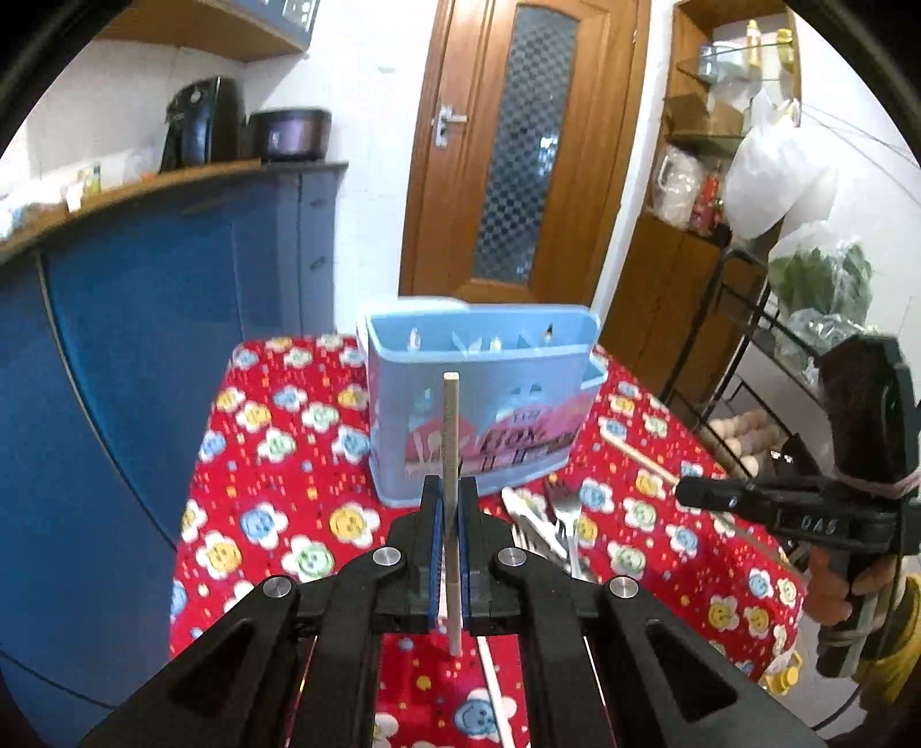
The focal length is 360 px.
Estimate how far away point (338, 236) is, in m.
1.358
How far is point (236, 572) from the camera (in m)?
0.201
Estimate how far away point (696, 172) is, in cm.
85.4
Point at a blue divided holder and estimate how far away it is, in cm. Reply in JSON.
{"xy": [529, 393], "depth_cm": 24.2}
